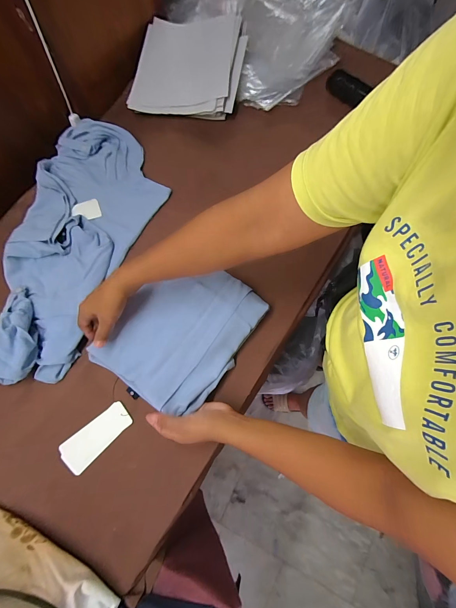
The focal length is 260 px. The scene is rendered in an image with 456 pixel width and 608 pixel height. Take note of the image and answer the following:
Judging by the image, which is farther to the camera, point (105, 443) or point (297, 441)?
point (105, 443)

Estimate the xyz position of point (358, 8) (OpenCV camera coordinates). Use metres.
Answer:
(0.357, -0.789, 0.754)

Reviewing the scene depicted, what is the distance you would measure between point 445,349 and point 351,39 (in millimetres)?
883

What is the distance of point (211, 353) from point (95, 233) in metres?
0.348

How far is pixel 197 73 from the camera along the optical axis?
0.742m

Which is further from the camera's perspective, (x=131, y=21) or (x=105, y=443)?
(x=131, y=21)

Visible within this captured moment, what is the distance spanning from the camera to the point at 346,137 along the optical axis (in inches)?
8.35

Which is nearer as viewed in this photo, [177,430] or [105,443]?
[177,430]

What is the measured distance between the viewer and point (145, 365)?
438 millimetres

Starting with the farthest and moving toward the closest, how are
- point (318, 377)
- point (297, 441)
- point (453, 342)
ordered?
point (318, 377) > point (297, 441) > point (453, 342)

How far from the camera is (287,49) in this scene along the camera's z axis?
2.098 ft

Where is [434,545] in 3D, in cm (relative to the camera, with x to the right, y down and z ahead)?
(17.2, 20.2, 19.1)

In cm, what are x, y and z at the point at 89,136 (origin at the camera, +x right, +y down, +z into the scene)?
(-30.1, -36.2, 62.4)

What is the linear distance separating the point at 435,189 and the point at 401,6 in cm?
89.6

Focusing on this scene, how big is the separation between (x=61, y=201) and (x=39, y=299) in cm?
22.5

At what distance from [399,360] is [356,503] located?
17.9cm

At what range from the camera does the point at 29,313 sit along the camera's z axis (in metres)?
0.470

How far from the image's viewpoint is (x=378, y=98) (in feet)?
0.649

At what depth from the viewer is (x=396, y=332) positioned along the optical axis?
22.1 cm

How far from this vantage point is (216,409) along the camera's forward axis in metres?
0.382

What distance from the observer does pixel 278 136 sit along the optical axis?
639mm

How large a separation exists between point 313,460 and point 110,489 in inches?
13.33

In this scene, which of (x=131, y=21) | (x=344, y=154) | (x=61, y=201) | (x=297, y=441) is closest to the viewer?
(x=344, y=154)
